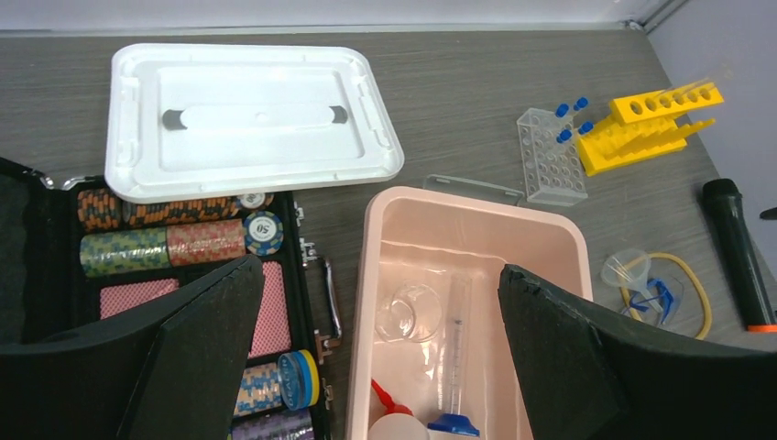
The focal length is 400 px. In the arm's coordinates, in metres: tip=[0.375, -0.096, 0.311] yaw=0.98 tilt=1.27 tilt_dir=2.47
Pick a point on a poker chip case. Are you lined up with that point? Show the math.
Poker chip case: at (52, 292)
Where the gripper would land, going straight down: (309, 337)
Gap right in the picture ≈ -0.219 m
Gap up in the picture ≈ 0.028 m
Picture right, in the arm's axes = (cos(yaw), sin(yaw)) = (cos(0.98), sin(0.98)) = (0.557, 0.830)
Picture up, in the arm's axes = (-sin(yaw), cos(yaw)) = (-0.830, 0.557)
Move = gap right · picture right + gap up · picture up = -0.219 · (0.557, 0.830) + 0.028 · (-0.830, 0.557) = (-0.145, -0.166) m
Goal = tip + move = (0.375, -0.096) + (-0.145, -0.166) = (0.230, -0.262) m
Distance to move = √((-0.145)² + (-0.166)²) = 0.220 m
Lined up (within 0.02 m)? 0.220 ≥ 0.02, so no
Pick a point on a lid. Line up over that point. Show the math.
Lid: at (238, 119)
Where the gripper would land, going straight down: (309, 337)
Gap right in the picture ≈ -0.097 m
Gap up in the picture ≈ 0.234 m
Picture right, in the arm's axes = (cos(yaw), sin(yaw)) = (cos(0.98), sin(0.98)) = (0.557, 0.830)
Picture up, in the arm's axes = (-sin(yaw), cos(yaw)) = (-0.830, 0.557)
Move = gap right · picture right + gap up · picture up = -0.097 · (0.557, 0.830) + 0.234 · (-0.830, 0.557) = (-0.248, 0.050) m
Goal = tip + move = (0.375, -0.096) + (-0.248, 0.050) = (0.127, -0.046) m
Distance to move = √((-0.248)² + 0.050²) = 0.253 m
Lined up before moving (within 0.02 m)? 0.253 ≥ 0.02, so no
